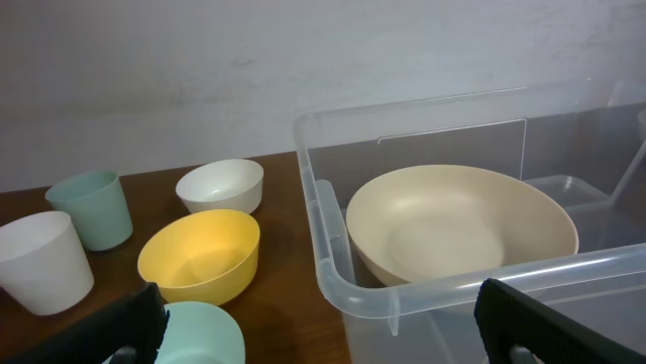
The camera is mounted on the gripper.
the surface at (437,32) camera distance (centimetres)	57.7
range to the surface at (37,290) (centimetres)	30.7
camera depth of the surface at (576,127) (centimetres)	41.4
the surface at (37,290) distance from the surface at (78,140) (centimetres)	36.4
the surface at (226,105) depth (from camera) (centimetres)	58.6
